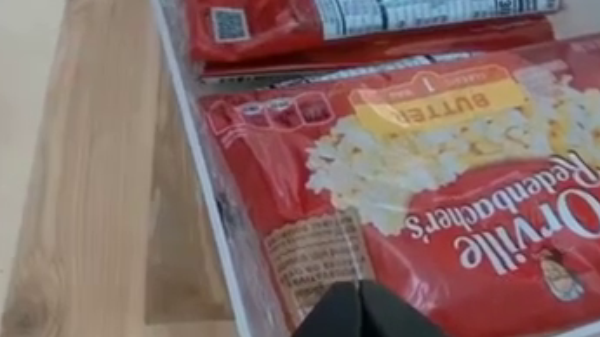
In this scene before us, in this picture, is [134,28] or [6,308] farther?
[134,28]

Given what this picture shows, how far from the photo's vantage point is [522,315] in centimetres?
14.1

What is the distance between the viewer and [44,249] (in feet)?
0.556

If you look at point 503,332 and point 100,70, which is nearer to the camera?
point 503,332

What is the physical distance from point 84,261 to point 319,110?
84 mm

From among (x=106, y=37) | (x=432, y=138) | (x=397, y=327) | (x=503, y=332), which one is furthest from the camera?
(x=106, y=37)

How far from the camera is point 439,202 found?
15.8 cm

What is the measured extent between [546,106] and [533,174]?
1.14 inches

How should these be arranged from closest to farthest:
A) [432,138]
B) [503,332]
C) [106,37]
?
1. [503,332]
2. [432,138]
3. [106,37]

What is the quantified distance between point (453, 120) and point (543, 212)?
0.128 ft

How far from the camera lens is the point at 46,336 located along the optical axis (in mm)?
155

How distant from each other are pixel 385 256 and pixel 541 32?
130 mm

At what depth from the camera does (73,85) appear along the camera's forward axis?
0.681 feet

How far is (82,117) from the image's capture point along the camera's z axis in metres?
0.200

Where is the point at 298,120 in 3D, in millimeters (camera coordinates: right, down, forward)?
(0, -14, 175)

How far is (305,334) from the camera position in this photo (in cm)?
8.0

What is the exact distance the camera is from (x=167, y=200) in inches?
7.18

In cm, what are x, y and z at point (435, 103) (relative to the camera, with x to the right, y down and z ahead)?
(4.3, -2.0, 18.0)

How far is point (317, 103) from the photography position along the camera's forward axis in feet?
0.587

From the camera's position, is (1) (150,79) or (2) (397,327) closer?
(2) (397,327)

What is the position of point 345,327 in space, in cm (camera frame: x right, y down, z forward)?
(0.7, 2.4, 8.3)

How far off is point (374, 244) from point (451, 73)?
7.0 centimetres

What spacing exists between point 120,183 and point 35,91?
52 millimetres
